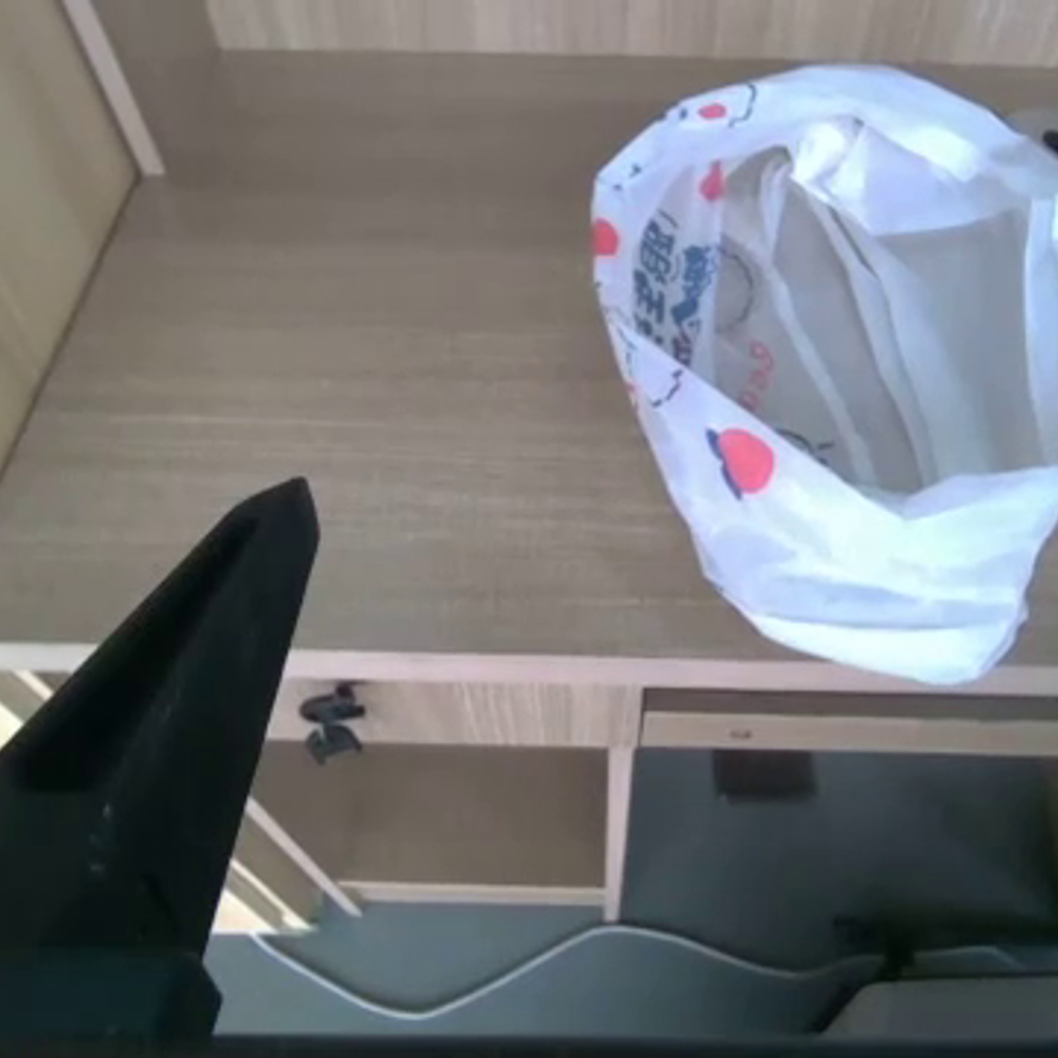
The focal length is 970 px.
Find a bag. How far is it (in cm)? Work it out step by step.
Location: (891, 351)
Endpoints: (763, 81), (1010, 647)
Apparent span = √((1010 - 763)² + (647 - 81)²) = 618 px
True span ≈ 29.4 cm
Depth = focal length · true span / apparent span = 970 · 29.4 / 618 = 46.1 cm
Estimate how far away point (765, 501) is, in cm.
36.9
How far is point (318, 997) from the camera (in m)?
0.980
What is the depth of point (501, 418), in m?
0.492
